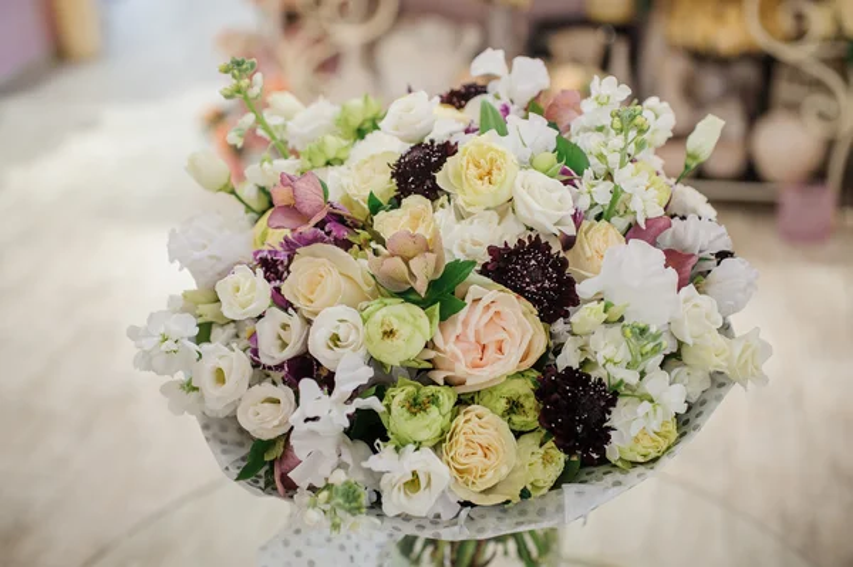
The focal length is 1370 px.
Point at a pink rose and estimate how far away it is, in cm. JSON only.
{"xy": [486, 340], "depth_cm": 89.2}
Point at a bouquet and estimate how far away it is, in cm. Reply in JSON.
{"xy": [452, 306], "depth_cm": 90.0}
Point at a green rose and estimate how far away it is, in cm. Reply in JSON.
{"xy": [397, 330], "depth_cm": 88.0}
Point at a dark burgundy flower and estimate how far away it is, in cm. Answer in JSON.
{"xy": [535, 276], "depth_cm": 90.2}
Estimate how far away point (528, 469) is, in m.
0.914
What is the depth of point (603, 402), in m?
0.897
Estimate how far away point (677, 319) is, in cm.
90.9
